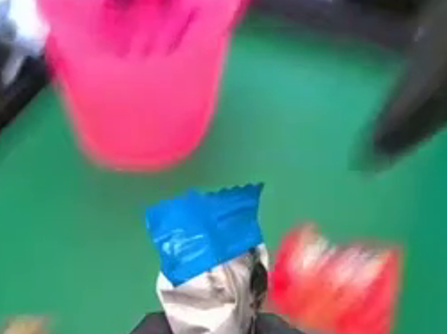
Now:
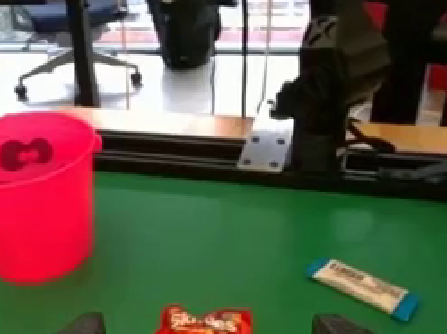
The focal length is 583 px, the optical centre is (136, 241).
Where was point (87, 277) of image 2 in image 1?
[199, 169]
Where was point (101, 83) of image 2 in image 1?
out of view
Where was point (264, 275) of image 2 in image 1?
[418, 209]
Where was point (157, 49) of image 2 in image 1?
out of view
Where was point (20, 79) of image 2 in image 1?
out of view
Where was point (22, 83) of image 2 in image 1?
out of view
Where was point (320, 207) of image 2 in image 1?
out of view
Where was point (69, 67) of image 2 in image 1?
out of view
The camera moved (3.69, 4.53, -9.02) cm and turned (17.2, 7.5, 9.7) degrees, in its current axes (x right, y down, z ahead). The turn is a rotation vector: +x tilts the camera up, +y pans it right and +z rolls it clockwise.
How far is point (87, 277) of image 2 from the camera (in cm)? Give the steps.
In image 1: (199, 169)
Lens distortion: small
Corrected for the turn = (199, 169) rotated by (-17.2, -7.5, -9.7) degrees = (124, 342)
Disparity in y = 342 − 277 = 65 px
Pixels from centre = 342 − 241 = 101 px
Depth = (focal length × move down − pixels from centre × move ahead) / disparity = (583 × 4.53 − 101 × (-9.02)) / 65 = (2640.99 − (-911.02)) / 65 = 3552.01 / 65 = 54.6 cm
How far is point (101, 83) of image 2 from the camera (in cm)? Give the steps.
In image 1: out of view, so can't triangulate
Depth by eye ≈ 309.7 cm
